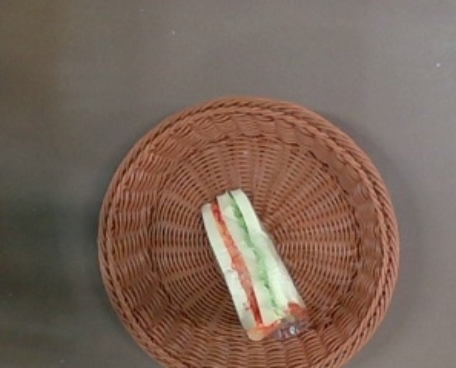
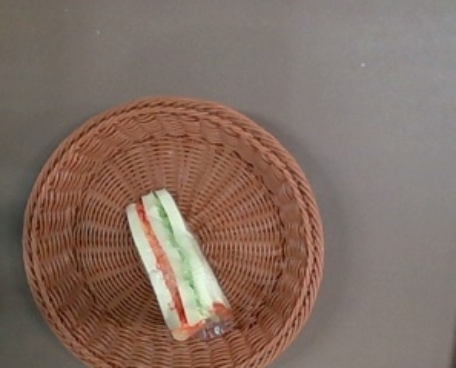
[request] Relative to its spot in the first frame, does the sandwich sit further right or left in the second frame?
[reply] Left.
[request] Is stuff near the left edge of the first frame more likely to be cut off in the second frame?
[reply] Yes.
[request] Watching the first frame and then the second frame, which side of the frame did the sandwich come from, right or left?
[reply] Right.
